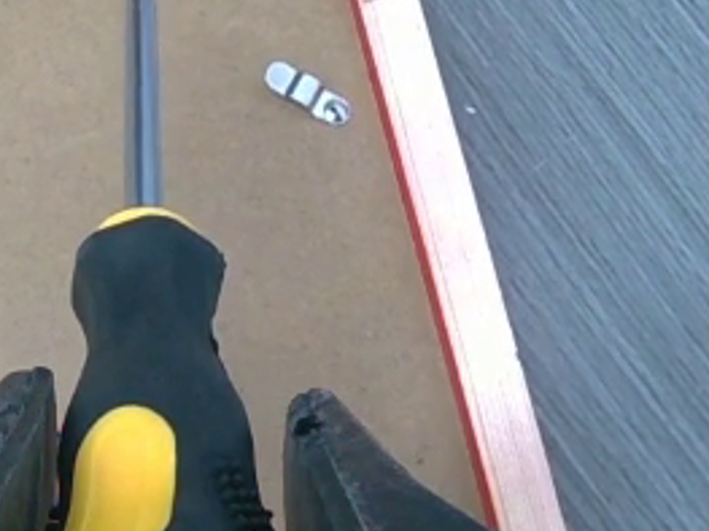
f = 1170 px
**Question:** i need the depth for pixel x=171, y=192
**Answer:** Roughly 28.0 centimeters from the viewpoint.

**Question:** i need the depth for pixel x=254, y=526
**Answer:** Roughly 11.8 centimeters from the viewpoint.

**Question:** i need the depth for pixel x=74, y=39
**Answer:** Roughly 28.7 centimeters from the viewpoint.

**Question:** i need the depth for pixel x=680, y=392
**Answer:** Roughly 29.9 centimeters from the viewpoint.

